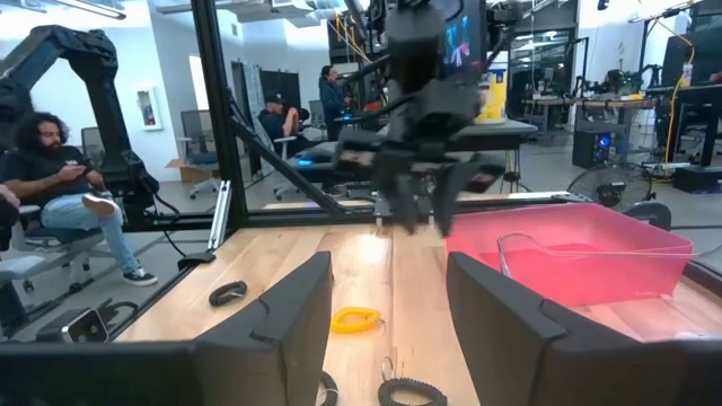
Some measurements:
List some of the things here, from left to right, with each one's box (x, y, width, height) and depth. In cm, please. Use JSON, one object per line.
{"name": "cardboard box", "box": [166, 159, 46, 25], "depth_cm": 453.4}
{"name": "black coiled keychain", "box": [209, 281, 38, 26], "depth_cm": 50.7}
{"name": "yellow carabiner", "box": [331, 307, 50, 27], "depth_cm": 43.5}
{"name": "black monitor", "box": [444, 0, 43, 79], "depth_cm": 104.2}
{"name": "pink plastic bin", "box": [447, 204, 246, 103], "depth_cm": 40.3}
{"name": "black fan", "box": [567, 164, 85, 48], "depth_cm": 257.6}
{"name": "black computer tower", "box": [572, 131, 38, 38], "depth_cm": 402.1}
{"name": "black monitor", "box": [661, 28, 61, 59], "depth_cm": 351.1}
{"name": "black computer tower", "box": [672, 166, 50, 28], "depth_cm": 343.9}

